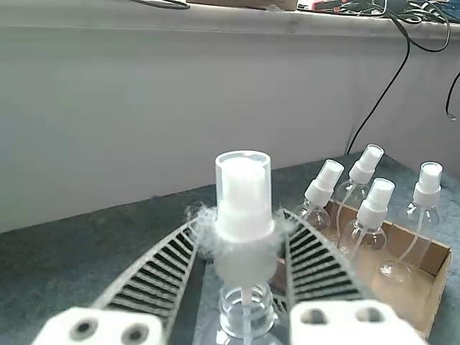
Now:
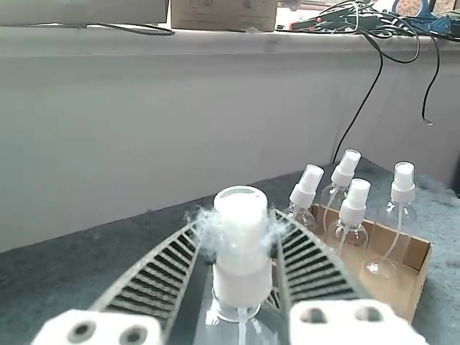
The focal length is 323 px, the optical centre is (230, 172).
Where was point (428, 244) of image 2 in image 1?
[448, 249]
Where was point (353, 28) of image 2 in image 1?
[381, 11]
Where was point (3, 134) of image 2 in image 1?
[4, 110]
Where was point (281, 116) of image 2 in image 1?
[297, 103]
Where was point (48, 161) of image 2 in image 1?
[52, 141]
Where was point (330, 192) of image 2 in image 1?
[347, 188]
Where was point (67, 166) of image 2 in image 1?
[71, 147]
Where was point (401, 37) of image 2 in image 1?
[431, 23]
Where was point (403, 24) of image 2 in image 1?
[434, 9]
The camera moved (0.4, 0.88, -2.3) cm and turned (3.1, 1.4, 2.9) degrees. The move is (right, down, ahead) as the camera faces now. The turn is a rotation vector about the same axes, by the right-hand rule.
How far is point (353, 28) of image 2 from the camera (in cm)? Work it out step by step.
In image 1: (381, 11)
Lens distortion: small
Corrected for the turn = (381, 11) rotated by (-3.1, -1.4, -2.9) degrees = (360, 27)
Disparity in x = 360 - 353 = 7 px, too small to triangulate
Depth ~ 61.4 cm
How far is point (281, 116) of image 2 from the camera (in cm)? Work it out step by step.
In image 1: (297, 103)
Lens distortion: small
Corrected for the turn = (297, 103) rotated by (-3.1, -1.4, -2.9) degrees = (285, 118)
Disparity in x = 285 - 281 = 4 px, too small to triangulate
Depth ~ 60.0 cm
